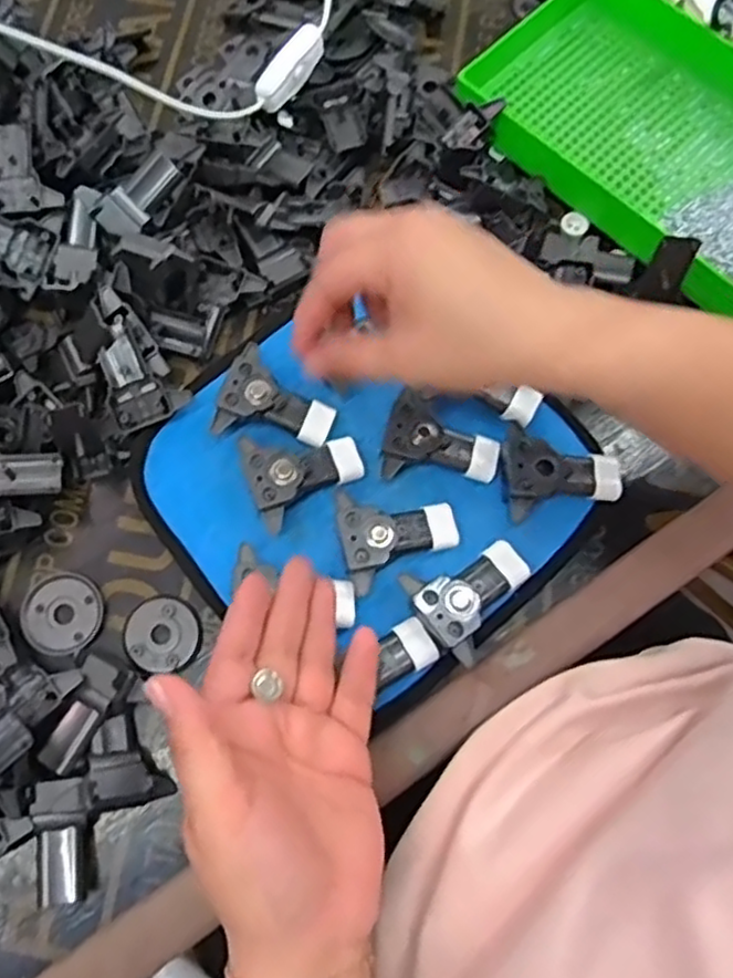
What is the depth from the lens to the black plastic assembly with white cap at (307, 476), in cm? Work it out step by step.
Edges: (242, 471), (365, 471)
Real span parallel to the image plane ~ 6.9 cm
Span in the image = 365 - 242 = 123 px
Focal length ~ 740 px
Depth = focal length * real span / span in the image = 740 * 6.9 / 123 = 41.5 cm
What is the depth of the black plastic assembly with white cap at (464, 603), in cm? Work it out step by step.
Edges: (427, 632), (515, 550)
Real span parallel to the image plane ~ 6.4 cm
Span in the image = sqrt((515 - 427)**2 + (632 - 550)**2) = 120 px
Depth = focal length * real span / span in the image = 740 * 6.4 / 120 = 39.5 cm
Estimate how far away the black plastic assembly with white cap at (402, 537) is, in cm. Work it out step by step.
Edges: (339, 542), (460, 542)
Real span parallel to the image plane ~ 6.6 cm
Span in the image = 460 - 339 = 121 px
Depth = focal length * real span / span in the image = 740 * 6.6 / 121 = 40.4 cm
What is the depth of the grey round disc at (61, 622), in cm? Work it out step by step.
Edges: (63, 573), (62, 658)
Real span parallel to the image plane ~ 4.6 cm
Span in the image = sqrt((63 - 62)**2 + (658 - 573)**2) = 85 px
Depth = focal length * real span / span in the image = 740 * 4.6 / 85 = 40.0 cm
